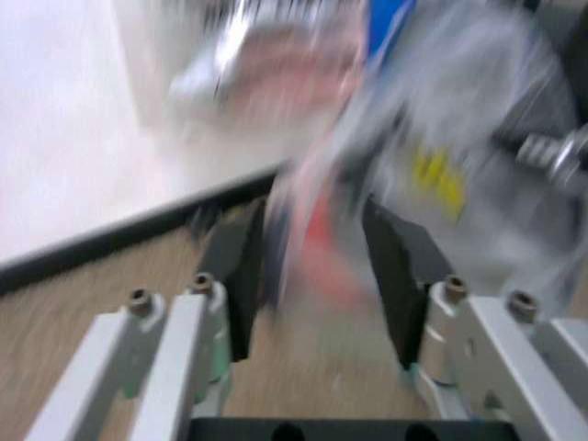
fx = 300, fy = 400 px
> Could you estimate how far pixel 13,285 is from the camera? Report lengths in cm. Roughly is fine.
45 centimetres
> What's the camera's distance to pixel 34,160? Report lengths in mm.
368 millimetres
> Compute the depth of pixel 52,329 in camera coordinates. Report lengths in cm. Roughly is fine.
45 centimetres
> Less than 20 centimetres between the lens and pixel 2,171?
no
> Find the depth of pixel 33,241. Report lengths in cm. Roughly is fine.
43 centimetres
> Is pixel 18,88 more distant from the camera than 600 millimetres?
no
